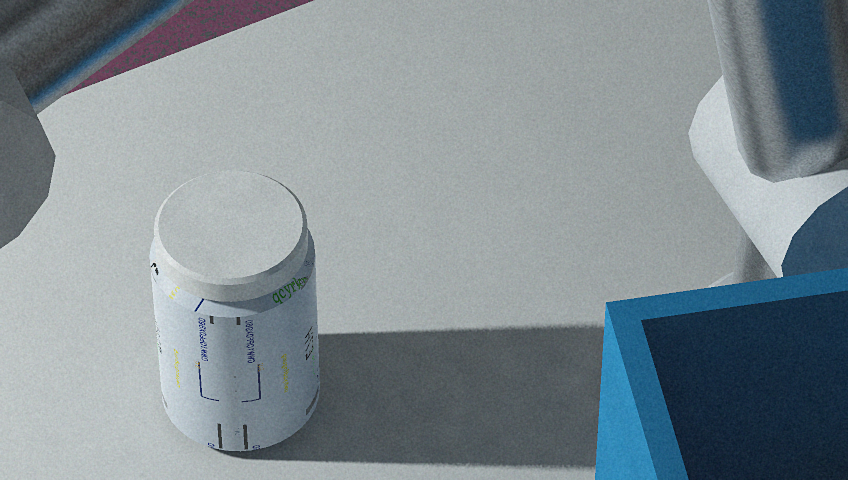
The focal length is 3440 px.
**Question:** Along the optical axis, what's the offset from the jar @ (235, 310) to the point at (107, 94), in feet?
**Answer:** Depth difference is 0.7 ft.

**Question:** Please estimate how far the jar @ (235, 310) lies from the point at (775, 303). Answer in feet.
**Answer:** It's about 0.9 ft.

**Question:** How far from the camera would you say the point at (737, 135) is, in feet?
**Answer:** It's about 4.7 ft away.

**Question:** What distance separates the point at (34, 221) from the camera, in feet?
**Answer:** It's 5.4 ft away.

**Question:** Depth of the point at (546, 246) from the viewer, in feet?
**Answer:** 5.4 ft or so.

